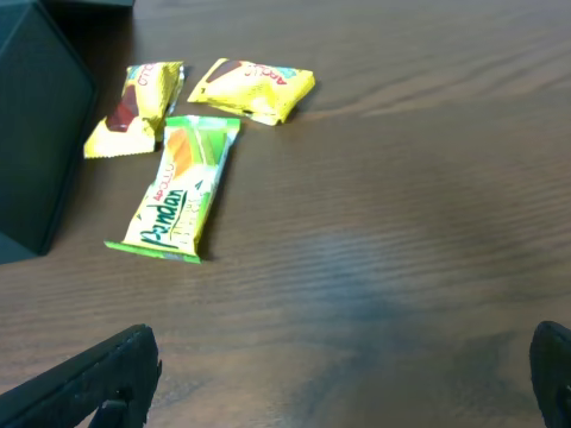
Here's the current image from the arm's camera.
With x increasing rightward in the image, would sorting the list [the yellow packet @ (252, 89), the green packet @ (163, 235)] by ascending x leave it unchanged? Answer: no
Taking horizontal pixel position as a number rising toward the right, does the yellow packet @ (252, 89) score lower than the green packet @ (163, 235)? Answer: no
